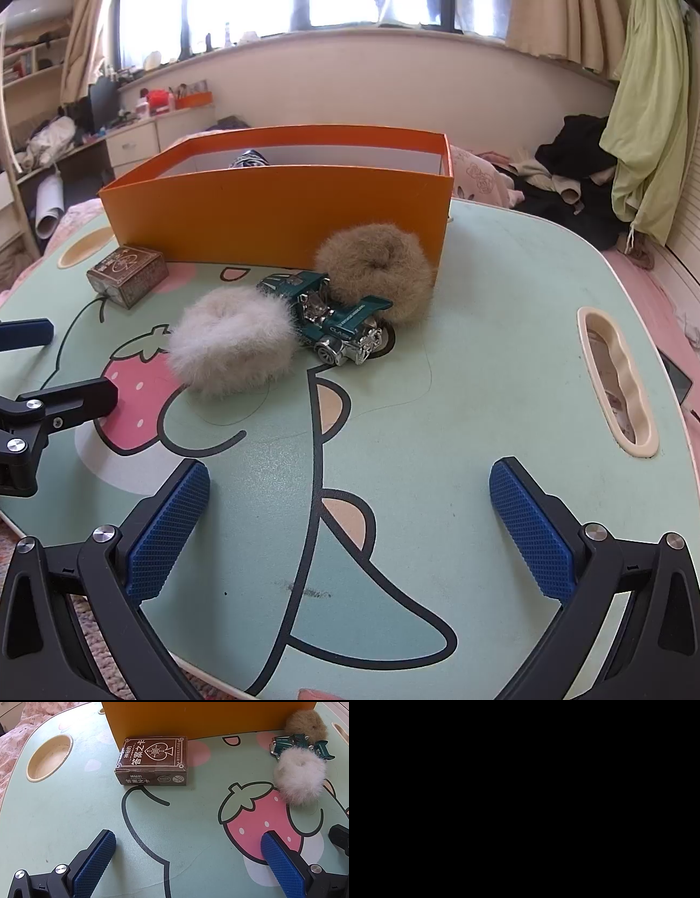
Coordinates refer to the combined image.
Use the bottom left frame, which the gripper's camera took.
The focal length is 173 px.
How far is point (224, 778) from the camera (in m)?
0.143
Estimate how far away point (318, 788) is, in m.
0.106
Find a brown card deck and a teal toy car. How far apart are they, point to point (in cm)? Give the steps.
Brown card deck: at (153, 760), depth ~ 12.7 cm
Teal toy car: at (299, 739), depth ~ 14.0 cm
Gap in the image plane ~ 13.7 cm
Depth gap = 14.0 - 12.7 = 1.3 cm
Straight-line distance = sqrt(gap in the image plane**2 + depth gap**2) = sqrt(13.7**2 + 1.3**2) = 13.8 cm
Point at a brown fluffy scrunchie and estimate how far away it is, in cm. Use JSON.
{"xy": [305, 724], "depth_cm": 14.3}
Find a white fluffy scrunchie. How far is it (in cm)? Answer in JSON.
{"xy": [299, 778], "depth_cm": 11.1}
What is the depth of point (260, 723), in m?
0.169
